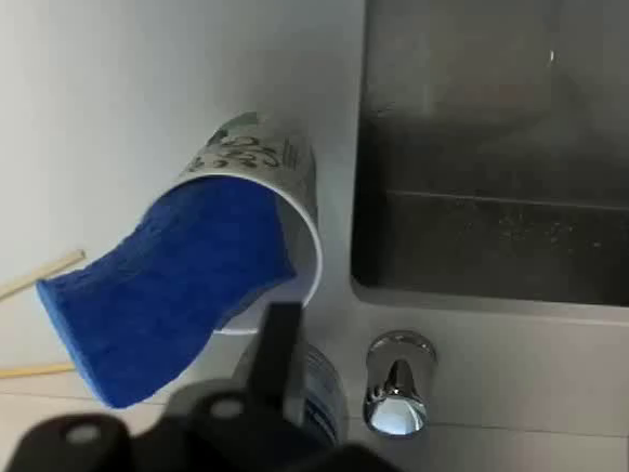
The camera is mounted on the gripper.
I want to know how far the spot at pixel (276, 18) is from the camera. 42.4 centimetres
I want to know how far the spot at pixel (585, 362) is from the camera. 51.9 centimetres
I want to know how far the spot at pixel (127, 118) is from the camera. 46.1 centimetres
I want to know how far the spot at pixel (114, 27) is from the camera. 43.5 centimetres
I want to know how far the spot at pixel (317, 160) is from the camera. 46.2 centimetres
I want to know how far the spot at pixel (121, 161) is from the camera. 47.5 centimetres
